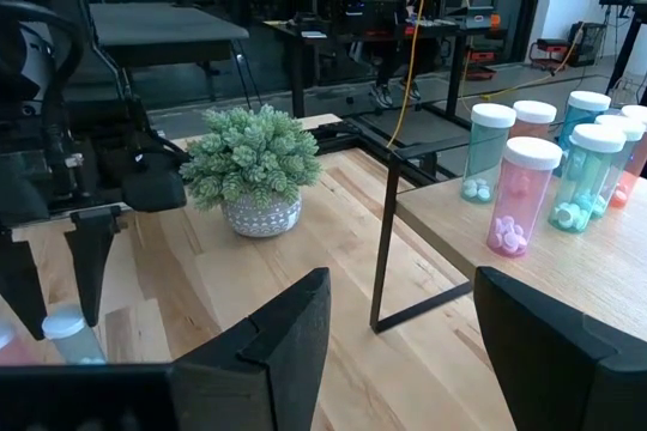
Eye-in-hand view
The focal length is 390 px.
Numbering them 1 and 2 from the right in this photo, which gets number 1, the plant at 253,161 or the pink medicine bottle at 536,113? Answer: the pink medicine bottle
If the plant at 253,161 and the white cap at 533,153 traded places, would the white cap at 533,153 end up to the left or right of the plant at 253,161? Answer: left
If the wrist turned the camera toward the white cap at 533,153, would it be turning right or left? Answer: right
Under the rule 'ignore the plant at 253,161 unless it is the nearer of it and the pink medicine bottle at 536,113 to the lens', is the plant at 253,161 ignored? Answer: yes
